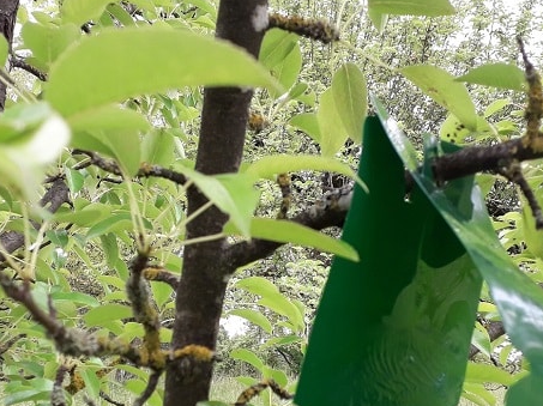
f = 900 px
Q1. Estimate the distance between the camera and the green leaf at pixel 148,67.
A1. 24.7 centimeters

